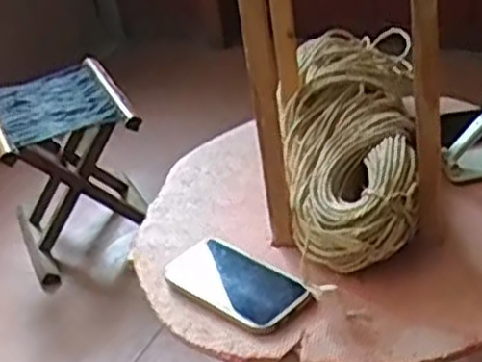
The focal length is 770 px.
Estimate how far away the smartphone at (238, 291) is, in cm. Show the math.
Edges: (178, 256), (290, 315)
Actual size across the line of sight ~ 13.6 cm
Apparent size = sqrt((290 - 178)**2 + (315 - 256)**2) = 127 px
Distance = focal length * actual size / apparent size = 770 * 13.6 / 127 = 82.5 cm
